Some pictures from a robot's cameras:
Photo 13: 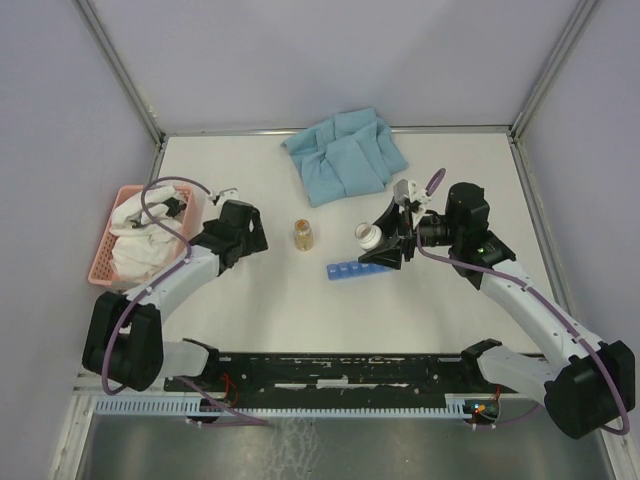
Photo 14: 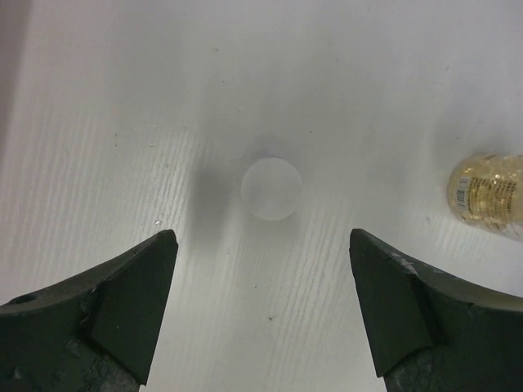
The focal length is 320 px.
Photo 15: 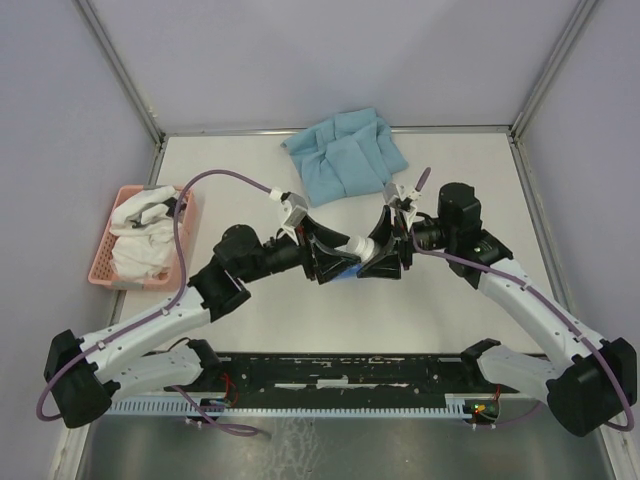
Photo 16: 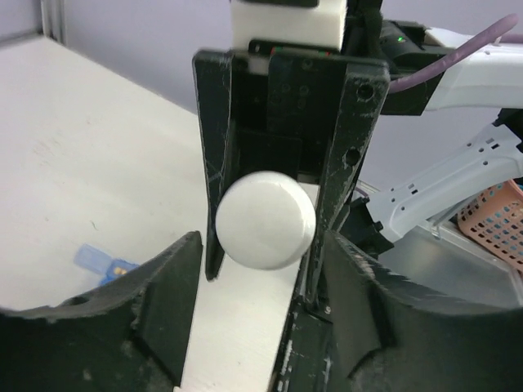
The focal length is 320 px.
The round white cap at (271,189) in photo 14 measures 4 centimetres across.
